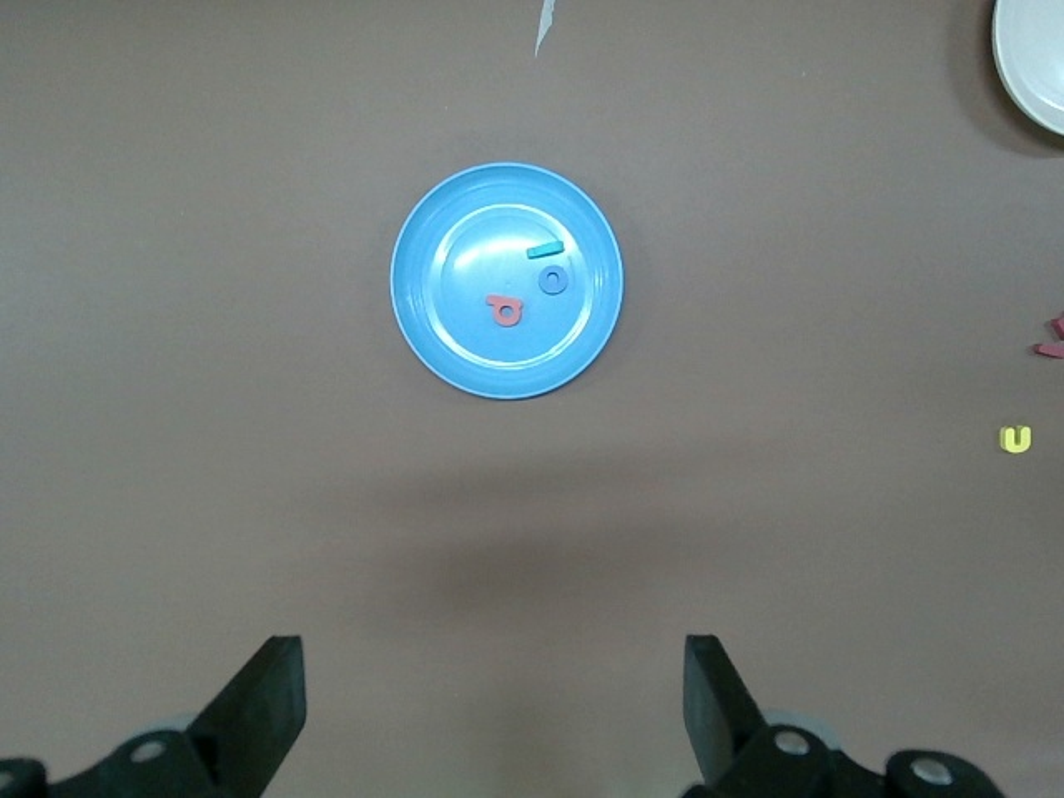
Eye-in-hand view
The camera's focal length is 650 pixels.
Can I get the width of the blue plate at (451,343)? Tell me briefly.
Just about 19.9 cm.
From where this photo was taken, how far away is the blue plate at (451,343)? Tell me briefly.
About 56.9 cm.
